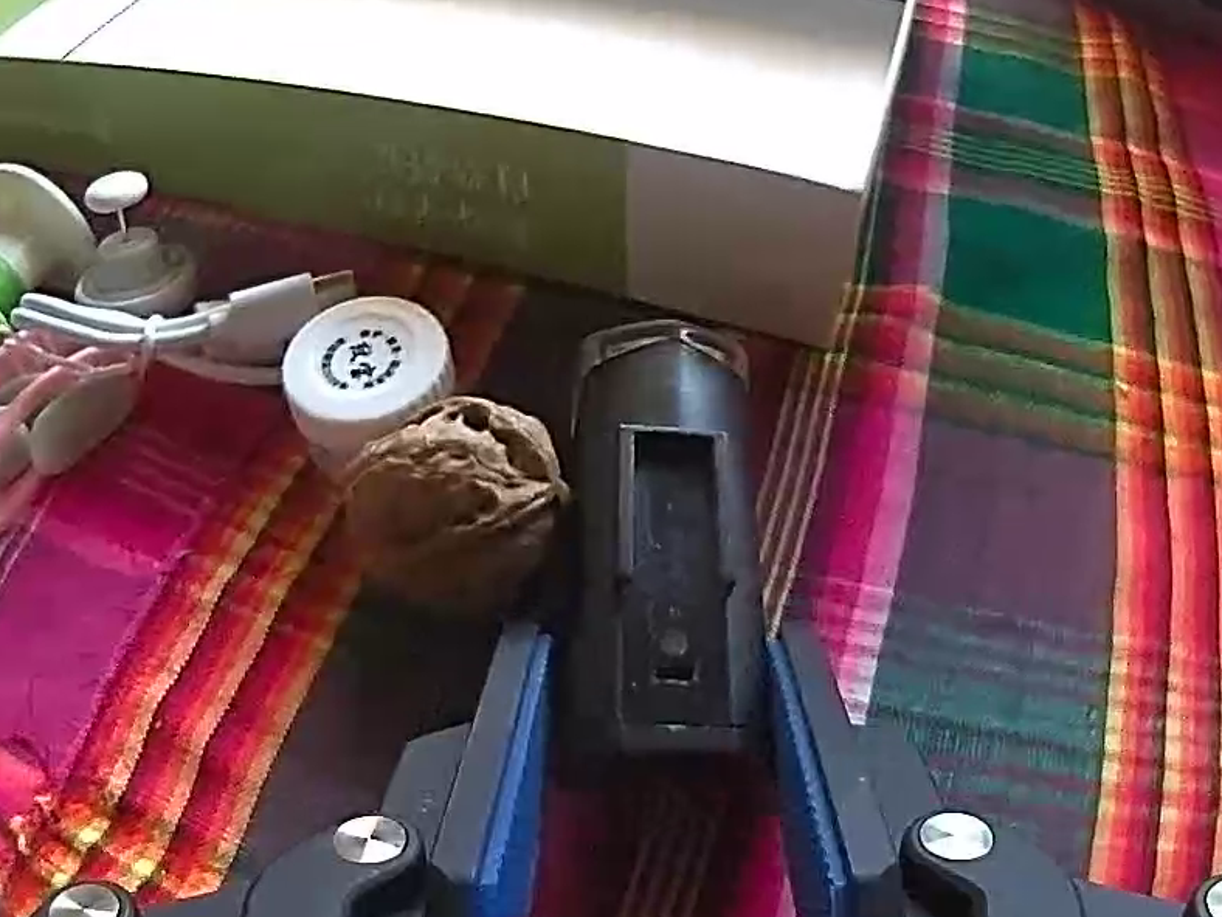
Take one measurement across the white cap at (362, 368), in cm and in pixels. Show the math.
True size ≈ 2.7 cm
Edge pixels: (292, 416), (437, 318)
Size in pixels = sqrt((437 - 292)^2 + (416 - 318)^2) = 175 px
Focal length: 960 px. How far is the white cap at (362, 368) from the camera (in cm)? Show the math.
Depth = focal length * true size / size in pixels = 960 * 2.7 / 175 = 14.8 cm
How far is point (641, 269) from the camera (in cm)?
16.8
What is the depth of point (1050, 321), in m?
0.175
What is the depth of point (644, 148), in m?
0.148
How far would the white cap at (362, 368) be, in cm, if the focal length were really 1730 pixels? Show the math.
Depth = focal length * true size / size in pixels = 1730 * 2.7 / 175 = 26.7 cm
